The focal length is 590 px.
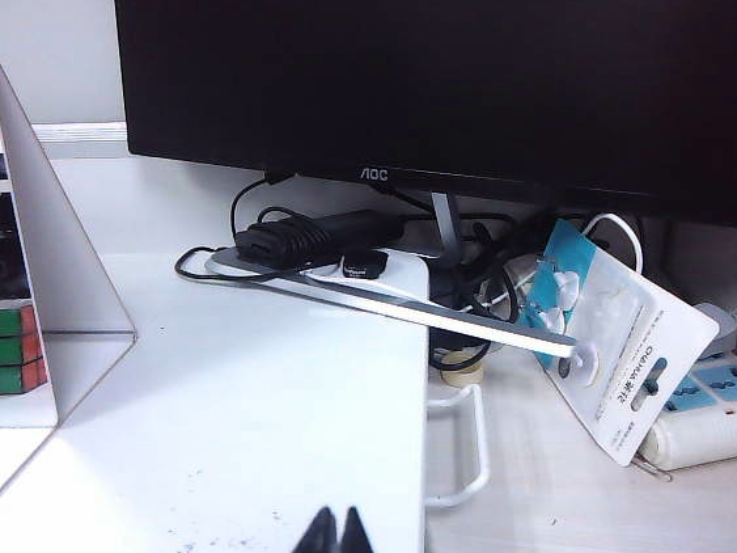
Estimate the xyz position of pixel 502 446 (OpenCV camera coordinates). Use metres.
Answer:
(0.086, 0.110, 0.381)

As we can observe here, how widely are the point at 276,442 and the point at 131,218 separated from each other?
0.423 m

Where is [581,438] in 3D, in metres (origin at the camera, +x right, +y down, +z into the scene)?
(0.139, 0.106, 0.383)

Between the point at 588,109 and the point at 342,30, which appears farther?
the point at 342,30

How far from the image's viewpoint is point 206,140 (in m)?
0.536

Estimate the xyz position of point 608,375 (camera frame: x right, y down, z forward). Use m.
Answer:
(0.154, 0.064, 0.378)

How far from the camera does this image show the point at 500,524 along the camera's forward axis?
32.2 cm

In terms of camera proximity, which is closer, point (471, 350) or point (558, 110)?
point (558, 110)

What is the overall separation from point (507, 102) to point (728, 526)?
284mm

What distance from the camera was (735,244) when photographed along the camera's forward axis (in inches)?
17.41

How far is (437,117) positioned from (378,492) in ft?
0.869

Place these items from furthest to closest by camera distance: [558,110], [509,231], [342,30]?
[509,231], [342,30], [558,110]

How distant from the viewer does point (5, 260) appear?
0.333 m

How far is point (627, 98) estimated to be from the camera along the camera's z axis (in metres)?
0.363

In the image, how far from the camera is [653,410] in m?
0.344

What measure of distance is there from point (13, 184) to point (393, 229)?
331 mm

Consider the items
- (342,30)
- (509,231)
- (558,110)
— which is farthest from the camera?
(509,231)

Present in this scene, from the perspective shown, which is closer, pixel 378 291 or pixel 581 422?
pixel 581 422

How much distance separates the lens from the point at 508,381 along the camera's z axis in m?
0.445

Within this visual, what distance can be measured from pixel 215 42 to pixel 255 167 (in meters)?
0.103

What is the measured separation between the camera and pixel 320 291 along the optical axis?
0.461 metres

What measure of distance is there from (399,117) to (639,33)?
16.6cm

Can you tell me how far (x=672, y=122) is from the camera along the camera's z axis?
0.357m
